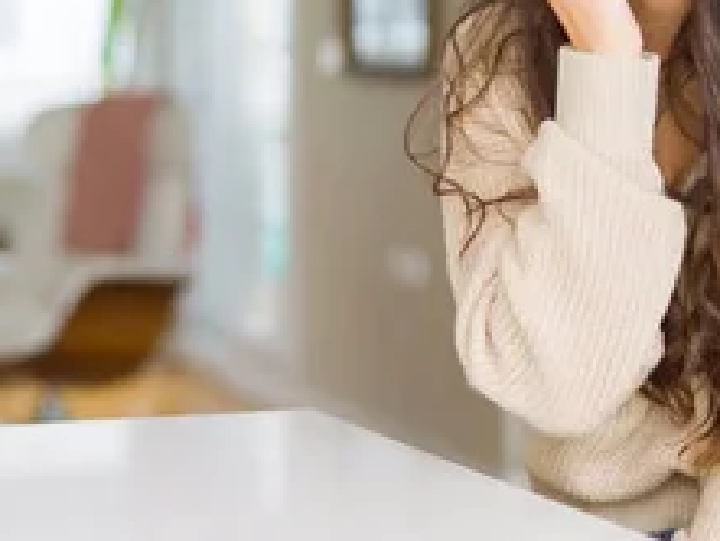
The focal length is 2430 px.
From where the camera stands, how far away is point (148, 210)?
7816mm

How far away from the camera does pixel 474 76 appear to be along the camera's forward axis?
5.73 ft

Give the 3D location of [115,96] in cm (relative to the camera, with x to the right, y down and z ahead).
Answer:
(-80, -57, 803)

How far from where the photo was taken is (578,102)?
1.57 m

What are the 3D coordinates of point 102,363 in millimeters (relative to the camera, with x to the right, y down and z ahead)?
(-775, 279, 7473)

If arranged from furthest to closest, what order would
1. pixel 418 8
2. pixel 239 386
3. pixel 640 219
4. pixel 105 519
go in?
pixel 239 386 > pixel 418 8 > pixel 640 219 > pixel 105 519

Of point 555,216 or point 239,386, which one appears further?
point 239,386

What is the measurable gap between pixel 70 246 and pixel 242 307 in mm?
1297

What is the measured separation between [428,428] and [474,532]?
5.54m

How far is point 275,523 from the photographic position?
3.97 ft

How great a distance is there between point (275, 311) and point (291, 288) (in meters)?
0.72

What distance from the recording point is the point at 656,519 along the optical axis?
161cm

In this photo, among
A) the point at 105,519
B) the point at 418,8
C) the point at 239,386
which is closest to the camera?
the point at 105,519

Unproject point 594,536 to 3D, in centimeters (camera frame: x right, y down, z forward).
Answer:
(11, 13, 115)

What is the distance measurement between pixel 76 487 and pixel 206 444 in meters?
0.16

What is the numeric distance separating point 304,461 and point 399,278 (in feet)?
17.9

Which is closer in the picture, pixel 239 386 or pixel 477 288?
pixel 477 288

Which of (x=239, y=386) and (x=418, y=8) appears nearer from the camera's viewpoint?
(x=418, y=8)

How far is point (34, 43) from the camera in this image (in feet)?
32.2

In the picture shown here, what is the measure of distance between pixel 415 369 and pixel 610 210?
5.25 meters

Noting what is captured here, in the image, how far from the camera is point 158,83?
32.0ft

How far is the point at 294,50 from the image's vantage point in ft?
25.2

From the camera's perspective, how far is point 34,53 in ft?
32.3
